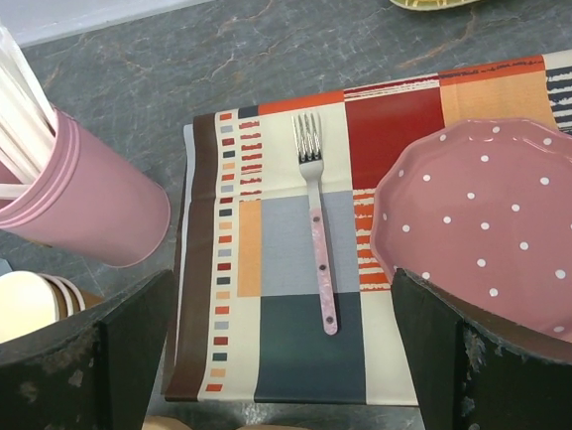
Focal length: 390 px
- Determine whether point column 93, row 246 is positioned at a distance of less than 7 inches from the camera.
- No
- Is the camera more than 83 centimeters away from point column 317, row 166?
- No
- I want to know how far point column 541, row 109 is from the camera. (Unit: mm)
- 350 millimeters
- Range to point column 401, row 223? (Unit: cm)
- 34.0 centimeters
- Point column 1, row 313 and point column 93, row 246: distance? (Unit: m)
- 0.088 meters
